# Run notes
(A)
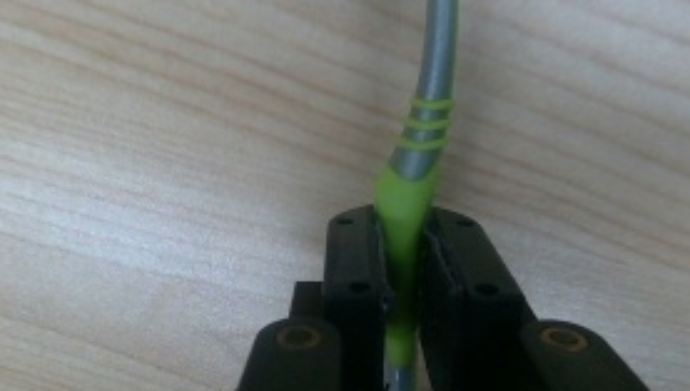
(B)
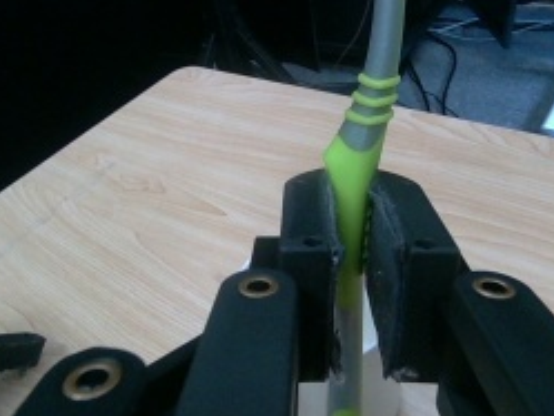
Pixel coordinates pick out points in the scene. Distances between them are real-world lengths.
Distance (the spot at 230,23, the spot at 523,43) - 1015 millimeters
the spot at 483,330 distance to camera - 62 millimeters
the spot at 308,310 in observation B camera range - 79 millimeters
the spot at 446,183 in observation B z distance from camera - 382 millimeters
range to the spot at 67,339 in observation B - 340 millimeters
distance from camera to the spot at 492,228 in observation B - 340 millimeters
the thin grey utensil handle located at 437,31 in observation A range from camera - 88 millimeters
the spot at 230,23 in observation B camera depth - 1442 millimeters
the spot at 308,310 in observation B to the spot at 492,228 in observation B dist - 301 millimeters
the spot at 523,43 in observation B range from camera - 1619 millimeters
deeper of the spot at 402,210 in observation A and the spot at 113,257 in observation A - the spot at 113,257 in observation A
